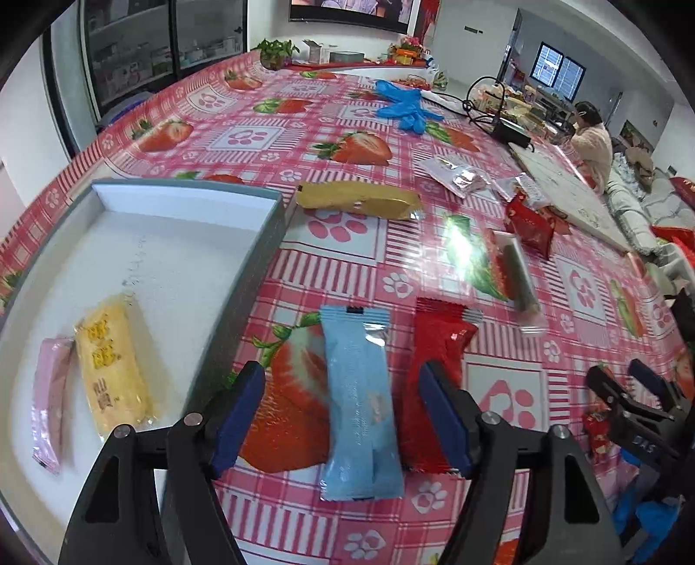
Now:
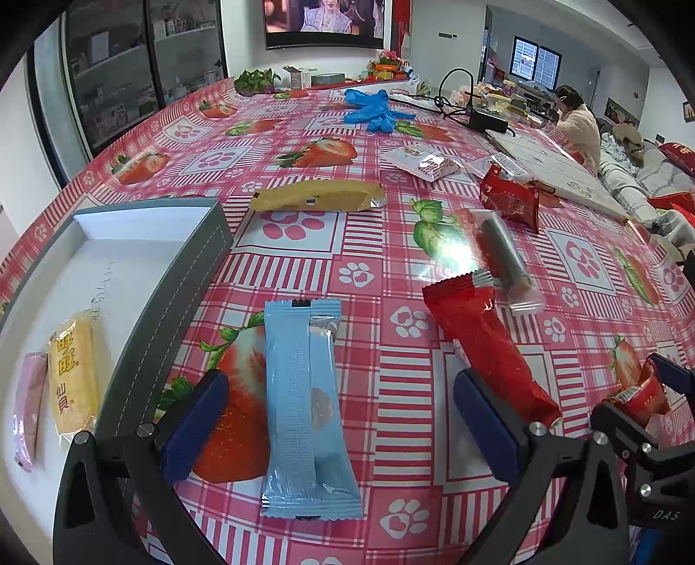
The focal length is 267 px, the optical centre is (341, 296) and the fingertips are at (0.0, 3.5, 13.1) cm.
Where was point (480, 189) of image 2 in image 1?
[504, 212]
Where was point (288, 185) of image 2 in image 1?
[329, 181]
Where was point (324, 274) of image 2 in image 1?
[370, 281]
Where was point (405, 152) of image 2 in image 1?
[440, 163]
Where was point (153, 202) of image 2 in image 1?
[194, 184]
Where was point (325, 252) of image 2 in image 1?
[370, 259]
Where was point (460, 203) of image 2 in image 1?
[485, 222]
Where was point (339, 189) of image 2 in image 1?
[383, 196]
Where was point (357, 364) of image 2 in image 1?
[399, 368]
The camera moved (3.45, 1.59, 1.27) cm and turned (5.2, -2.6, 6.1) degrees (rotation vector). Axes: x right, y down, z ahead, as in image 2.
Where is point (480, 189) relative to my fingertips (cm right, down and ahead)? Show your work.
In image 1: (504, 212)
Lens distortion: too large to triangulate
Estimated depth ~ 19.0 cm
Right of the camera ~ 11.7 cm
Down from the camera ~ -9.0 cm
Offset = (right, down, depth) - fingertips = (11.7, -9.0, 19.0) - (0.0, 3.5, 13.1) = (11.7, -12.5, 5.9) cm
Between the fingers? no
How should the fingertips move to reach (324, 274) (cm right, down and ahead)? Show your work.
In image 1: (370, 281)
Lens distortion: small
Corrected for the turn = (370, 281) rotated by (-5.2, 2.6, -6.1) degrees = (382, 302)
Shift in x = 382 - 324 = 58 px
Pixels from centre = 382 - 341 = 41 px
Depth = (focal length * move right - pixels from centre * move ahead) / shift = (267 * 3.45 - 41 * 1.27) / 58 = (921.15 - 52.07) / 58 = 869.08 / 58 = 15.0 cm
Right of the camera = (x - centre x) * depth / focal length = (324 - 341) * 15.0 / 267 = -1.0 cm
Down from the camera = (y - centre y) * depth / focal length = (274 - 296) * 15.0 / 267 = -1.2 cm
Offset = (right, down, depth) - fingertips = (-1.0, -1.2, 15.0) - (0.0, 3.5, 13.1) = (-1.0, -4.7, 1.9) cm
Between the fingers? no
